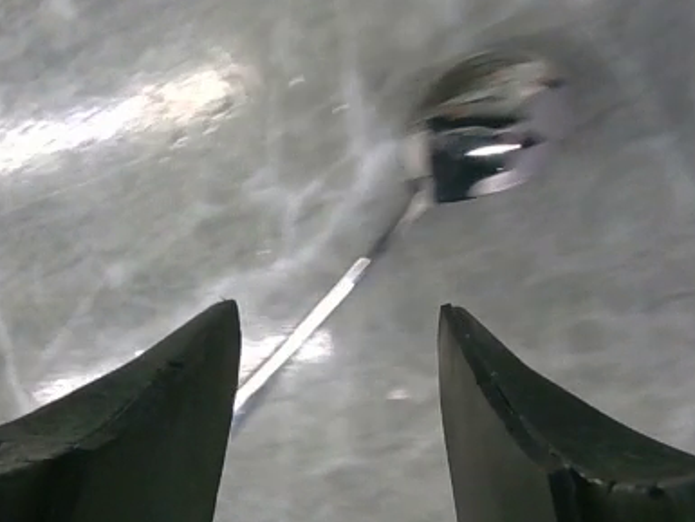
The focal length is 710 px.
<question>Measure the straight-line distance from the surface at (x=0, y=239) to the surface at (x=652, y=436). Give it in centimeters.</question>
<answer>Around 21.2 cm</answer>
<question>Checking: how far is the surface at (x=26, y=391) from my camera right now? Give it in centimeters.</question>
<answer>Around 23.8 cm</answer>
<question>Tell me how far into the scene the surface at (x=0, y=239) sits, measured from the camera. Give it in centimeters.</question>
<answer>Around 22.1 cm</answer>
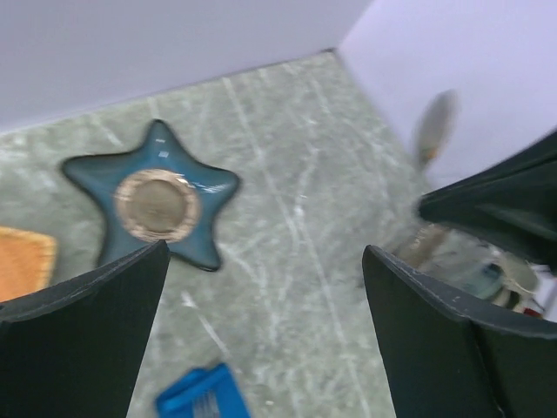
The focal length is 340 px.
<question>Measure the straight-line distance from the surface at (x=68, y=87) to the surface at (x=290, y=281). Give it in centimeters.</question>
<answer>Around 38.6 cm</answer>
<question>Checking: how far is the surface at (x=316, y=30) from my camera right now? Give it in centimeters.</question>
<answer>Around 68.6 cm</answer>
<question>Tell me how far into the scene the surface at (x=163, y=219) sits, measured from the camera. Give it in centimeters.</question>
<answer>Around 44.2 cm</answer>
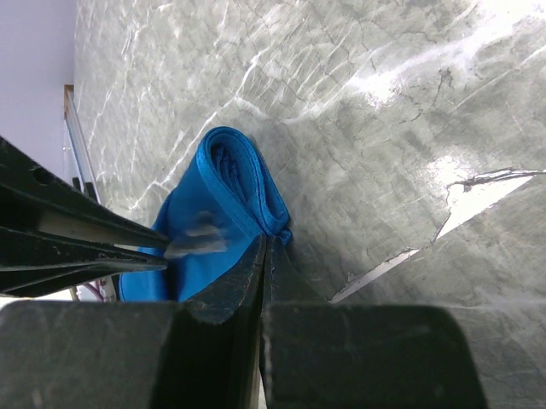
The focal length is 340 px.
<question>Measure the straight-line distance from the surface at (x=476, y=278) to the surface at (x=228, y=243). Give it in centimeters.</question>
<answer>Around 12.0 cm</answer>
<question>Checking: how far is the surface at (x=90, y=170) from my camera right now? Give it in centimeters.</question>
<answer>Around 52.3 cm</answer>
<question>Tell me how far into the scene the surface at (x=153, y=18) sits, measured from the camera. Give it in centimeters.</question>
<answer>Around 24.5 cm</answer>
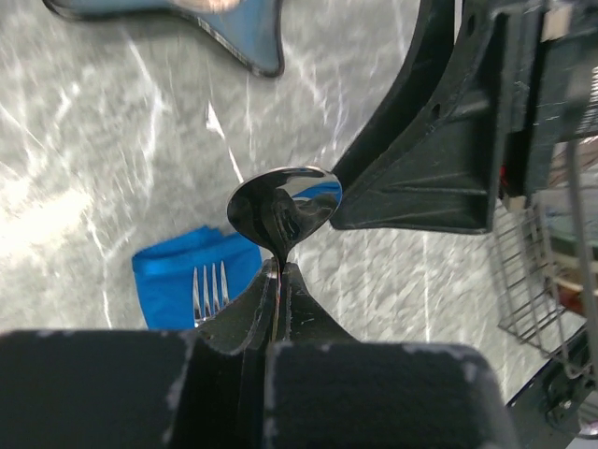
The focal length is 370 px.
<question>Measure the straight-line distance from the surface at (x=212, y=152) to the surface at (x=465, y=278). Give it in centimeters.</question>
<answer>Around 30.0 cm</answer>
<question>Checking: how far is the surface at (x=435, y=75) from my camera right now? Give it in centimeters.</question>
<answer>Around 18.0 cm</answer>
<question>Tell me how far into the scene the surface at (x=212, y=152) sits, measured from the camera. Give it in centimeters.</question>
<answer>Around 27.4 cm</answer>
